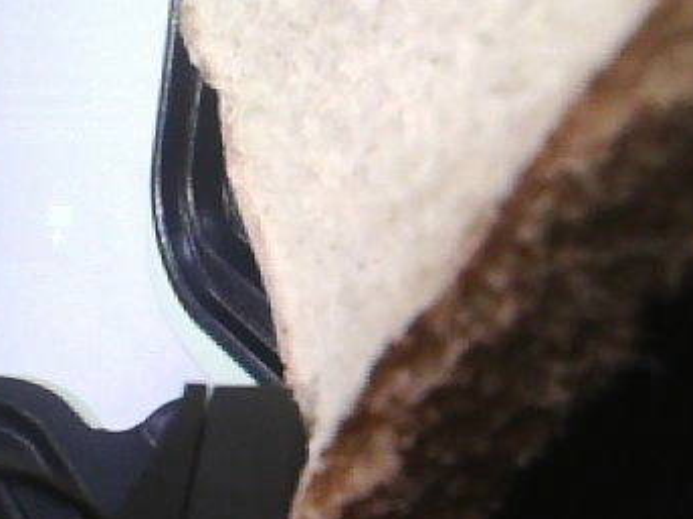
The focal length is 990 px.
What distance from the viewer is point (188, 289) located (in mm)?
199

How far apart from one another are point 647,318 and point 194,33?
0.10 meters

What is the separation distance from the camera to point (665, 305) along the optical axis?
82 mm

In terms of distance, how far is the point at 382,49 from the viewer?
0.10 meters

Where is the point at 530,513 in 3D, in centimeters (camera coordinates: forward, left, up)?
(9.0, -1.7, -2.3)

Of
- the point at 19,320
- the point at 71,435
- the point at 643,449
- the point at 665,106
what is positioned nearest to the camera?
the point at 665,106

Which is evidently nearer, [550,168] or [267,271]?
[550,168]

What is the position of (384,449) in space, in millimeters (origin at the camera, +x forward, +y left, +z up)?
(82, -3, -16)

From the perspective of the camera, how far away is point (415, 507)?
8.5 cm

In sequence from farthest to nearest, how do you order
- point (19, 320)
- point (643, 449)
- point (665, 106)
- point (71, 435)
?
point (19, 320), point (71, 435), point (643, 449), point (665, 106)

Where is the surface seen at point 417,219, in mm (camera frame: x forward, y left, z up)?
(83, -6, 3)

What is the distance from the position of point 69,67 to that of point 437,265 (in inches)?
13.28

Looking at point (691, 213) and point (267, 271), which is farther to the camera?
point (267, 271)

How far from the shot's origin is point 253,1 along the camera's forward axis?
137 millimetres

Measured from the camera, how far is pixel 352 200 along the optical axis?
0.10m

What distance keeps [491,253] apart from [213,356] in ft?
0.41

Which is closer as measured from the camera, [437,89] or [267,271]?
[437,89]

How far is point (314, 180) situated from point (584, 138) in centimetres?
4.4

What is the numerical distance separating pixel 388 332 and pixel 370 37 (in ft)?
0.11

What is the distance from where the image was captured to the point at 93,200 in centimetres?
37.7

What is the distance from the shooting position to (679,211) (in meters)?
0.07

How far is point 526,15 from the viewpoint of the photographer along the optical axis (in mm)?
77

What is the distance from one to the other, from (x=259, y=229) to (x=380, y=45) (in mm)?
32
